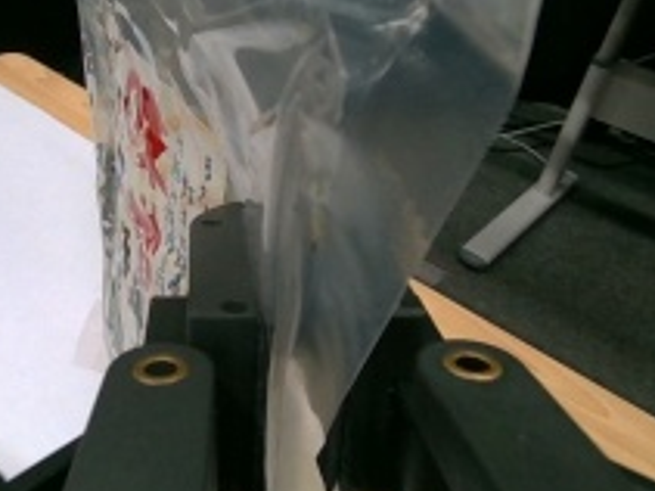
- Find how much deeper the surface at (x=653, y=91) is than the surface at (x=156, y=424) in this image. [metres] Roughly is fine. Just the number.
= 1.5
- Compute the depth of the surface at (x=588, y=265) in camera coordinates. [metres] Roughly is fine. Just the number.
= 1.7
- Between the surface at (x=97, y=275) and the surface at (x=526, y=247), which is at greater depth?
= surface at (x=526, y=247)
- Estimate the distance from the camera to the surface at (x=544, y=225). [metres] Roughly is fine. Just the number.
= 1.8
- Find the depth of the surface at (x=557, y=32). [metres] Roughly is fine. Just the number.
= 2.1
